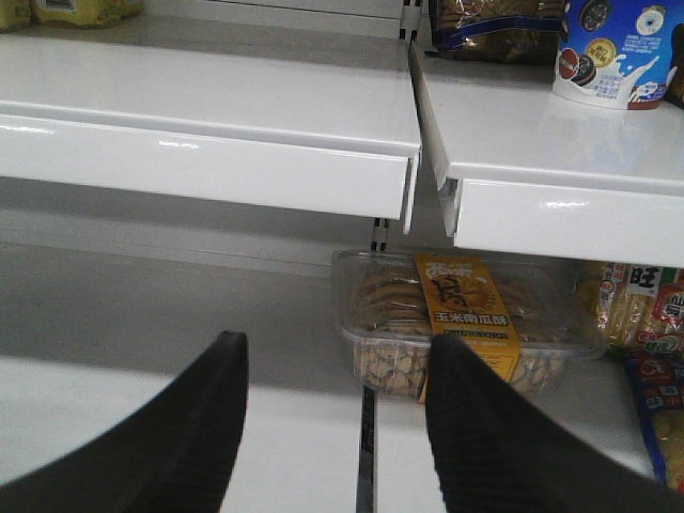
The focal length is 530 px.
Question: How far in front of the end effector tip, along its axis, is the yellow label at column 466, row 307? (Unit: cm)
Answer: about 32 centimetres

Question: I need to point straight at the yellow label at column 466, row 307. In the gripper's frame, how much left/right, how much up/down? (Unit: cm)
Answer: 12 centimetres to the right, then 16 centimetres down

